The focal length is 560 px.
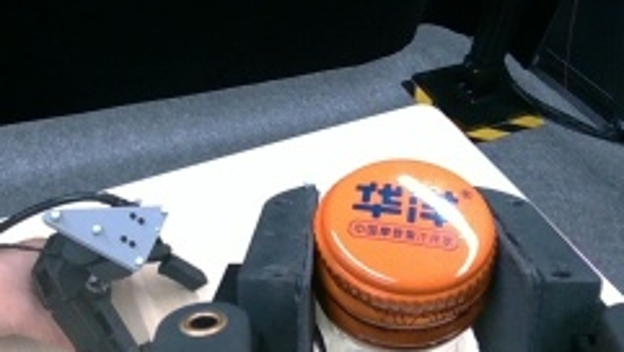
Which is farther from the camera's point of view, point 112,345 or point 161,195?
point 161,195

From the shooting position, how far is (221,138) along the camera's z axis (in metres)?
1.599

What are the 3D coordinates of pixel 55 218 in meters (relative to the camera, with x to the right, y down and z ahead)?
(-0.160, 0.027, 0.360)

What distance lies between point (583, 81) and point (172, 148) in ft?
4.239

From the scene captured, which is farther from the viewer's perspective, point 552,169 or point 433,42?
point 433,42

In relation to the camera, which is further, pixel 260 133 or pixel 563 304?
pixel 260 133

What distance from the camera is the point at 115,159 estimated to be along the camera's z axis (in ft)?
4.975

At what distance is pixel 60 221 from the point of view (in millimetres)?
365

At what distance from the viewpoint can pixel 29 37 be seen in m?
1.112

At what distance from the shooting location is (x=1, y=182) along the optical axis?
4.689ft

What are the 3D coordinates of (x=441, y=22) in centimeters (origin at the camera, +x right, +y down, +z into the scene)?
(41.9, -49.6, 180.9)

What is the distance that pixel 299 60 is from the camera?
1.428 meters

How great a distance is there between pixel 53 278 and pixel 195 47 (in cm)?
95.2

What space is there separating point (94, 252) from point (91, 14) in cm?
87.4

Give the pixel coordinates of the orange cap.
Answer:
(405, 236)

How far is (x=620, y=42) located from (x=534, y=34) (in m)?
0.270

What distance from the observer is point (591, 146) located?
1.697 m

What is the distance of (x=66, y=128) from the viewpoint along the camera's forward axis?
62.49 inches
